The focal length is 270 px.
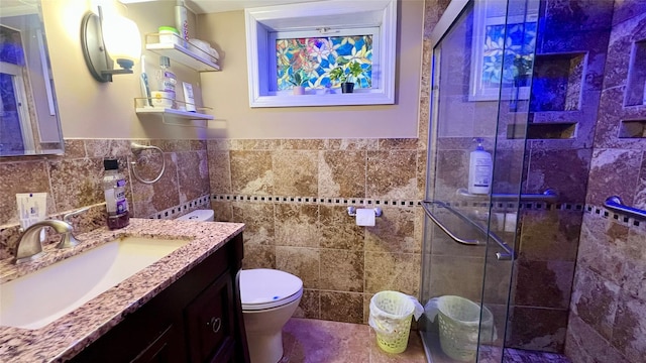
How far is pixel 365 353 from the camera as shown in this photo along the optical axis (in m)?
1.61

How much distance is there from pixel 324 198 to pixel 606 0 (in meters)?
1.70

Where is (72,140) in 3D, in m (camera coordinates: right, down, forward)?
(-0.91, -0.15, 0.99)

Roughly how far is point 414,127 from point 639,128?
0.95 m

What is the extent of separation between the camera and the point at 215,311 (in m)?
0.95

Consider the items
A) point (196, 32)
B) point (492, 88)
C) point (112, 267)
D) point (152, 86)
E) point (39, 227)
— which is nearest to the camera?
point (39, 227)

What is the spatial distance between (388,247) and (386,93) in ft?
3.12

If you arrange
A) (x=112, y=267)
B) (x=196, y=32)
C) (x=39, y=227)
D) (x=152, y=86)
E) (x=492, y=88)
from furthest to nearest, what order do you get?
1. (x=196, y=32)
2. (x=152, y=86)
3. (x=492, y=88)
4. (x=112, y=267)
5. (x=39, y=227)

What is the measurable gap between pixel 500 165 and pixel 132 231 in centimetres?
141

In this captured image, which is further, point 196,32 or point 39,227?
point 196,32

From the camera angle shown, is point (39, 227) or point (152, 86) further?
point (152, 86)

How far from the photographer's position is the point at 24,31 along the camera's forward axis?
836mm

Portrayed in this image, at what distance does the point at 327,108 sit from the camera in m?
1.68

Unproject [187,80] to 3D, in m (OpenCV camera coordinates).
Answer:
(-0.81, -0.61, 1.64)

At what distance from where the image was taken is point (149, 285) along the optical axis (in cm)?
65

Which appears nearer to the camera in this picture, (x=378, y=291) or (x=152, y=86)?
(x=152, y=86)

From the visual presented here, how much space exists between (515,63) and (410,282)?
1.33m

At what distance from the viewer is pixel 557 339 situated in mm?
1568

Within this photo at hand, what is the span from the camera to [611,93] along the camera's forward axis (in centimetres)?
130

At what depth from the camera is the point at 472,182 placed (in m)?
1.25

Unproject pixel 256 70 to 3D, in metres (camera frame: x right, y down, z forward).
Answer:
(-0.41, -0.69, 1.70)

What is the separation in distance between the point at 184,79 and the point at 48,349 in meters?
1.51

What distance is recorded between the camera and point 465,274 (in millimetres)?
1314
